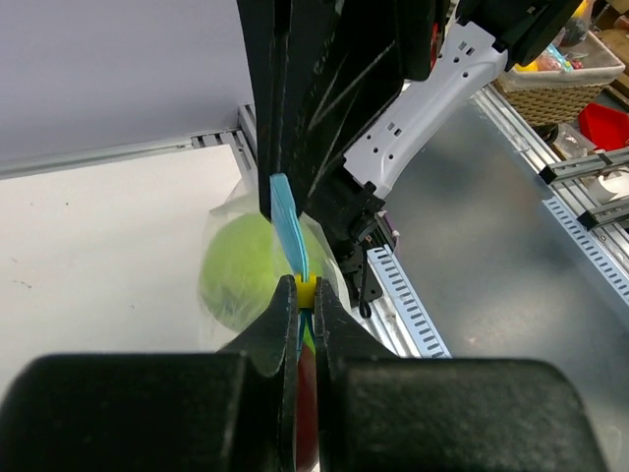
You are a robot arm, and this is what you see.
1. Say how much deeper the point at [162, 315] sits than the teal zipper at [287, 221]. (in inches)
12.9 in.
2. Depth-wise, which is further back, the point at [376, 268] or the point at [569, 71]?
The point at [569, 71].
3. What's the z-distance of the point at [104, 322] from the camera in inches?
17.7 in.
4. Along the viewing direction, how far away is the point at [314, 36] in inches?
4.5 in.
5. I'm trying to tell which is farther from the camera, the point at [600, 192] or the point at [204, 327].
The point at [600, 192].
